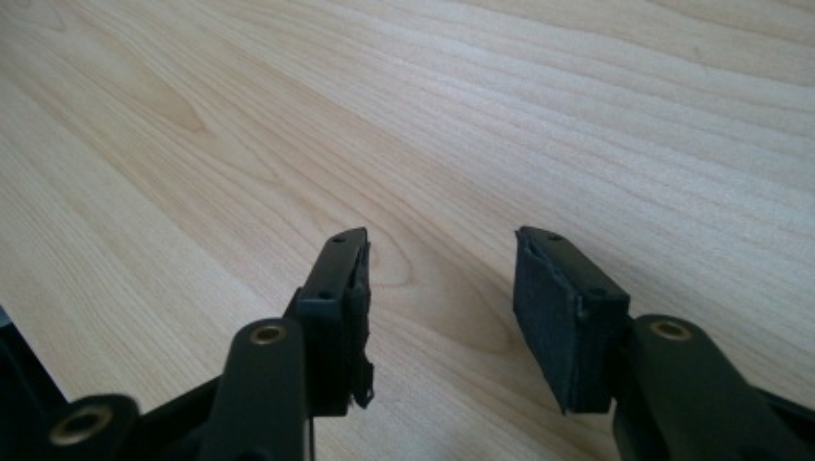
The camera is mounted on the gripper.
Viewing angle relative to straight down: 24 degrees
